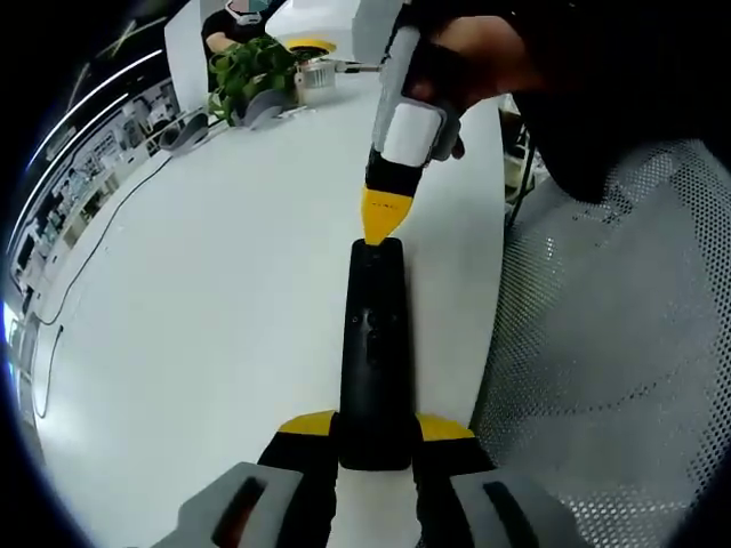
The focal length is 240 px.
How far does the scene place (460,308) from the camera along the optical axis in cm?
15.8

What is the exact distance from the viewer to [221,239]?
20.1 cm

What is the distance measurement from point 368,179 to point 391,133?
3.0 centimetres

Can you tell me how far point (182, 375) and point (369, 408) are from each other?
5.71 inches

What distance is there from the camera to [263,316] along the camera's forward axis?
15.6 centimetres

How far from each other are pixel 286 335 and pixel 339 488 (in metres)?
0.101

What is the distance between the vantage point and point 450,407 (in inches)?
4.89

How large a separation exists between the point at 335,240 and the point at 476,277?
0.116 meters

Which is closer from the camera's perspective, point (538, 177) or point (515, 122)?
point (538, 177)

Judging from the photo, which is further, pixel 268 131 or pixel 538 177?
pixel 538 177

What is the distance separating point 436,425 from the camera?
0.090 metres

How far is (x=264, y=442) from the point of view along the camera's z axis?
0.112m

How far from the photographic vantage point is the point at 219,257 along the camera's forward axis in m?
0.187

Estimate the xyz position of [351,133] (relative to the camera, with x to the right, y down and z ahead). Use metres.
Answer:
(-0.041, -0.257, 0.324)

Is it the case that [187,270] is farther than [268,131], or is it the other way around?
[268,131]

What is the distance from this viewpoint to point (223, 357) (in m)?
0.139

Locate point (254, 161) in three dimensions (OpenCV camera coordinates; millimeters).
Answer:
(-184, -197, 288)
